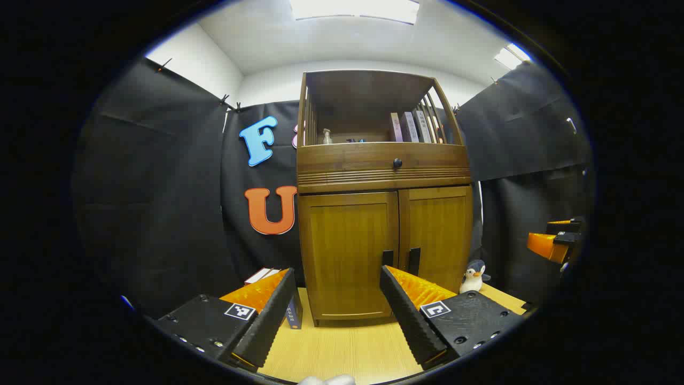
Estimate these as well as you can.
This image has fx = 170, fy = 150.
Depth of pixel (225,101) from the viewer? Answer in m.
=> 0.766
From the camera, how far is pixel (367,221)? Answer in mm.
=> 431
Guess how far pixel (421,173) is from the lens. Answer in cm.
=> 43.1
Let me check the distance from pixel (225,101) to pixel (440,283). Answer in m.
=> 1.531
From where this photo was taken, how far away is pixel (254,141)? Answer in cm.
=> 88.1
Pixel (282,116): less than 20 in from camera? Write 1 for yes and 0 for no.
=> 0
